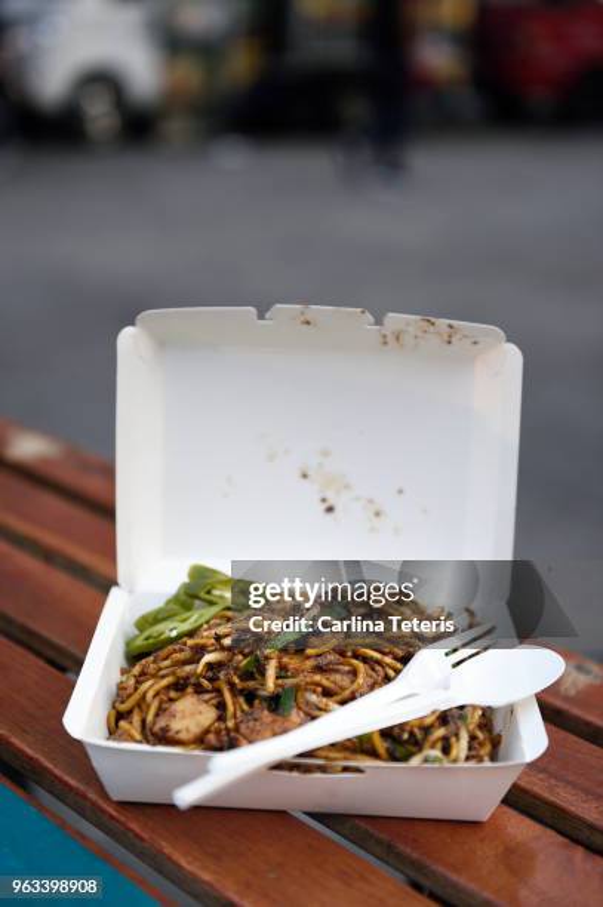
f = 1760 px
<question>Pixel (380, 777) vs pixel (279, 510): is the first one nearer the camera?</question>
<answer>yes</answer>
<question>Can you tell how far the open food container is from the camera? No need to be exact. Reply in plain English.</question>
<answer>75 centimeters, roughly.</answer>
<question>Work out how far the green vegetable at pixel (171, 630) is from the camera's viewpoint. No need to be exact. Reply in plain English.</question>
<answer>68 centimeters from the camera.</answer>
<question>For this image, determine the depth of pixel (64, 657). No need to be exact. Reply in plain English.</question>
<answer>Depth: 76 centimeters.</answer>
